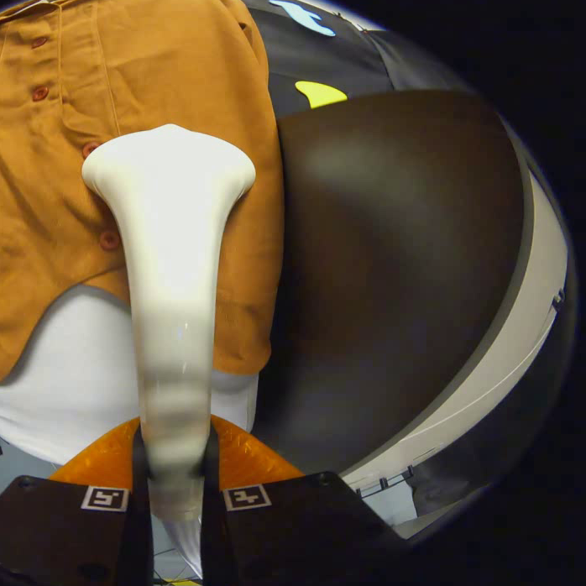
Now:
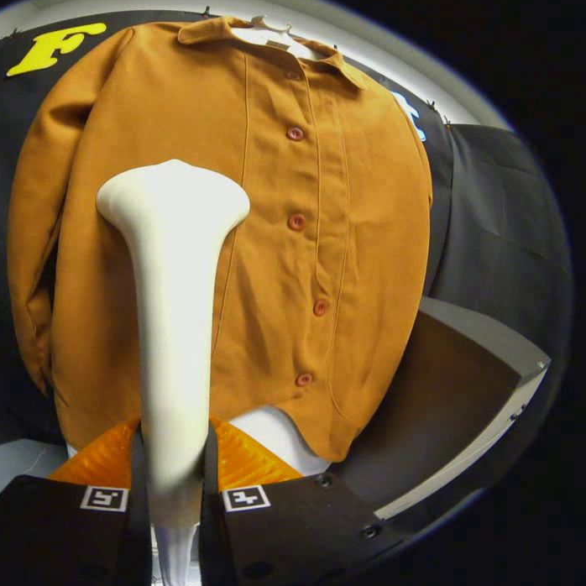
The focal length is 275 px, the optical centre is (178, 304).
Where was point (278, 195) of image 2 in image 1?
[17, 86]
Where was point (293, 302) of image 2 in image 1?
[48, 162]
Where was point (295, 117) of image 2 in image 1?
[38, 32]
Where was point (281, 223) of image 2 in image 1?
[22, 104]
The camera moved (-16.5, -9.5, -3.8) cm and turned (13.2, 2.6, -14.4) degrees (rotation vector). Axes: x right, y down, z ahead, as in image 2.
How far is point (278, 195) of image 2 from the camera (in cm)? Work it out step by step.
In image 1: (17, 86)
Lens distortion: too large to triangulate
Depth: about 19.4 cm
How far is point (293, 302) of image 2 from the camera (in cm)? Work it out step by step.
In image 1: (48, 162)
Lens distortion: too large to triangulate
Depth: about 21.0 cm
